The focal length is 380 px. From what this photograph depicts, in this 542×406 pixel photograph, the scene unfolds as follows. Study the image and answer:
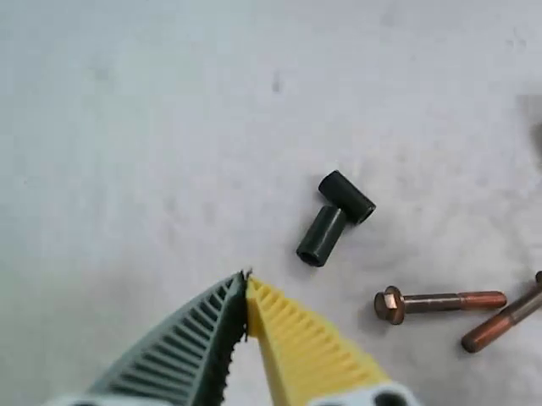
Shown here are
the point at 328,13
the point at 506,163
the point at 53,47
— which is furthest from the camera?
the point at 328,13

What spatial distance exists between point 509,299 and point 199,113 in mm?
226

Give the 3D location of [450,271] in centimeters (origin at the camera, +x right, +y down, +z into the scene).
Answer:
(10.3, 3.9, 22.2)

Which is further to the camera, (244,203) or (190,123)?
(190,123)

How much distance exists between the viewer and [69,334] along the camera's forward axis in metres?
0.193

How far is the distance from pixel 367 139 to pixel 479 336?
0.139 m

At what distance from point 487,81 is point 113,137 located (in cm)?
28.5

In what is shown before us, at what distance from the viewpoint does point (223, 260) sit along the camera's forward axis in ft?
0.713

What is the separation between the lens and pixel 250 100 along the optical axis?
0.278m

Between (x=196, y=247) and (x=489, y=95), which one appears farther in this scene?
(x=489, y=95)

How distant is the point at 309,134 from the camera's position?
266 millimetres

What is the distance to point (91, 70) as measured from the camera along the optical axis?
28.4cm

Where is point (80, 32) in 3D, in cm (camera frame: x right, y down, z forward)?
(-15.2, -13.7, 30.5)

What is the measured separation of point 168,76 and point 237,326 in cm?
23.0

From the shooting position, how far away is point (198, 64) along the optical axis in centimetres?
29.4

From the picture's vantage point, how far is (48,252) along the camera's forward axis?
214mm

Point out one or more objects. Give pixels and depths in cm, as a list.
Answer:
- sleeves [335,216]: 21.9 cm
- bolts [440,303]: 20.2 cm

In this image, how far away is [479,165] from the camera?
261mm
